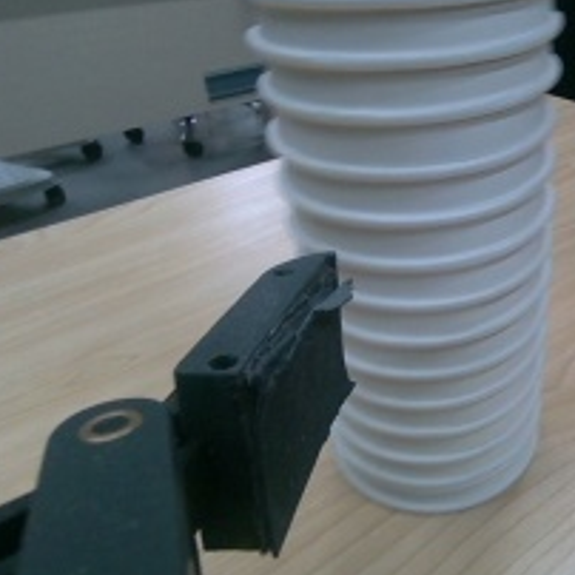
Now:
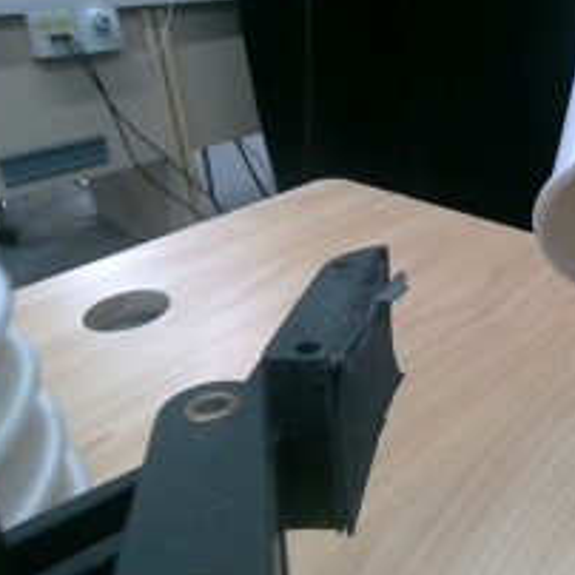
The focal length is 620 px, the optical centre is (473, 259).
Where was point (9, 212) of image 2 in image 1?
[197, 127]
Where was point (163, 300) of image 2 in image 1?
hidden
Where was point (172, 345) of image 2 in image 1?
hidden
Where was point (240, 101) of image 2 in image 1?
hidden
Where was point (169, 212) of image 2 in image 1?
hidden
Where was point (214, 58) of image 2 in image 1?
out of view
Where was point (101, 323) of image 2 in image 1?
hidden
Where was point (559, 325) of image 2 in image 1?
out of view
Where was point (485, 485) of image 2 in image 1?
out of view
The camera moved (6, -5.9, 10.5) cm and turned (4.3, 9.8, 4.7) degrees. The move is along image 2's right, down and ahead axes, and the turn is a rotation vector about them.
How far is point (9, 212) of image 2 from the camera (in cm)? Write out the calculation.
Match in image 1: (197, 127)
Lens distortion: small
Without the rotation = (197, 127) rotated by (-4.3, -9.8, -4.7) degrees = (53, 194)
Disparity in x = 53 - 9 = 44 px
Pixels from centre = 53 - 473 = -420 px
Depth = (focal length * move right - pixels from centre * move ahead) / disparity = (620 * 6 - (-420) * 10.5) / 44 = (3720 - (-4410)) / 44 = 8130 / 44 = 184.8 cm
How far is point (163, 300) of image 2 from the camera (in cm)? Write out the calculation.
Match in image 1: hidden, so can't triangulate
Estimated depth: about 40.0 cm
